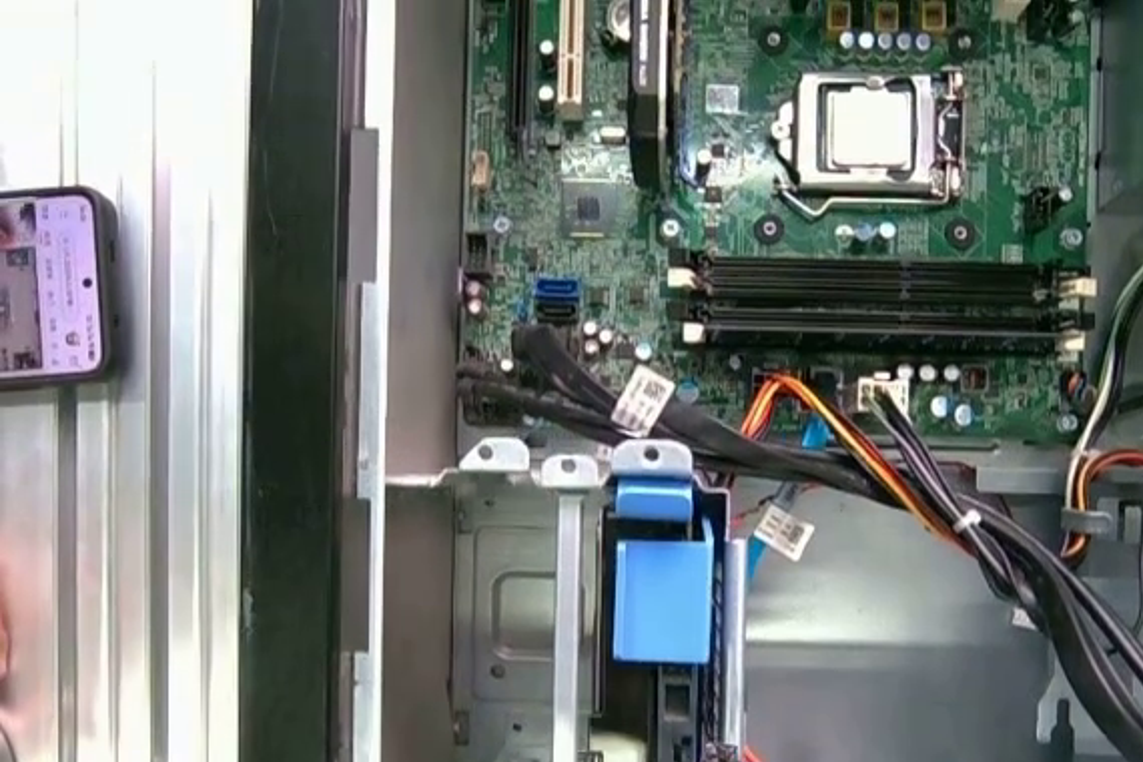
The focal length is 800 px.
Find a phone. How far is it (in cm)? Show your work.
Location: (51, 277)
Opposite edges: (58, 187), (58, 379)
Apparent size = 379 - 187 = 192 px
True size: about 7.9 cm
Depth = focal length * true size / apparent size = 800 * 7.9 / 192 = 32.9 cm
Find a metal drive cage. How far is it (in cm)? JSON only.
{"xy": [512, 660], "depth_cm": 32.8}
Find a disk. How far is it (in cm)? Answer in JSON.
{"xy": [662, 590], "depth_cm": 17.2}
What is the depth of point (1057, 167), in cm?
31.0
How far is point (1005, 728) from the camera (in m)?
0.33
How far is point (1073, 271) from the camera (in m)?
0.30
